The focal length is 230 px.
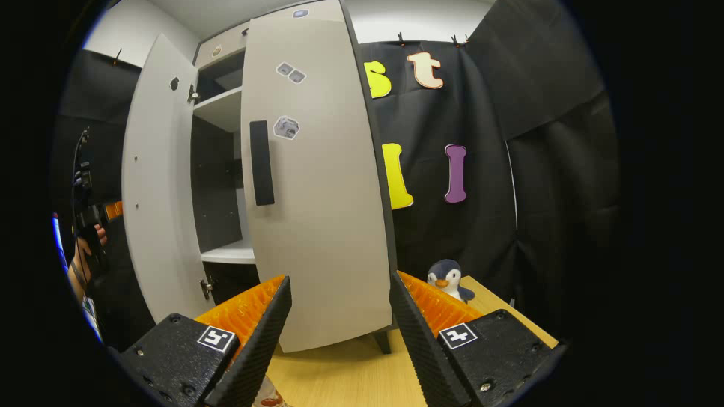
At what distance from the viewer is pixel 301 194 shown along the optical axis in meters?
0.341

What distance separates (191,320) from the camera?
63 millimetres

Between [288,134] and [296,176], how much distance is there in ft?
0.258

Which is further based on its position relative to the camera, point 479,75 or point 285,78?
point 479,75

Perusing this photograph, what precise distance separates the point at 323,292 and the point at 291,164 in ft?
0.801

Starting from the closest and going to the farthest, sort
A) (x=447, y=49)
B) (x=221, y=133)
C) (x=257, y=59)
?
1. (x=257, y=59)
2. (x=221, y=133)
3. (x=447, y=49)

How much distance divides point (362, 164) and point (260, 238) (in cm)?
21.7

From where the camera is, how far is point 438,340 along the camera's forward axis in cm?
7.3

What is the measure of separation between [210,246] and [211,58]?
0.688 m

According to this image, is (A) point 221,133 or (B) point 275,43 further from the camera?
(A) point 221,133

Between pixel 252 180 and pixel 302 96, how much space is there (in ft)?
0.613

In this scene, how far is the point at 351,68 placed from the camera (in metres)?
0.386

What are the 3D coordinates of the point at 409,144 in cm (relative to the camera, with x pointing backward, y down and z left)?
(-96.8, -29.4, -21.9)

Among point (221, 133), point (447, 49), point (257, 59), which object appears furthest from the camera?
point (447, 49)

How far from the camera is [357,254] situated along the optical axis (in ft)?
1.242

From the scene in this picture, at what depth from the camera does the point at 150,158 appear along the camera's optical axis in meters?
0.319

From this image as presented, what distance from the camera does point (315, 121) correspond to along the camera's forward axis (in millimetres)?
351

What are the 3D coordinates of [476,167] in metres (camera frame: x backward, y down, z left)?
(-0.990, -0.191, -0.570)

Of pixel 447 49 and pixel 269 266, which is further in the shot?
pixel 447 49

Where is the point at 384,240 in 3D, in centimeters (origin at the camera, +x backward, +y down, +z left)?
(-40.2, 7.5, -4.1)

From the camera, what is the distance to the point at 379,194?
401 millimetres

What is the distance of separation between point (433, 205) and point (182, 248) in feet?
3.186

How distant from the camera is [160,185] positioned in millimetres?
361
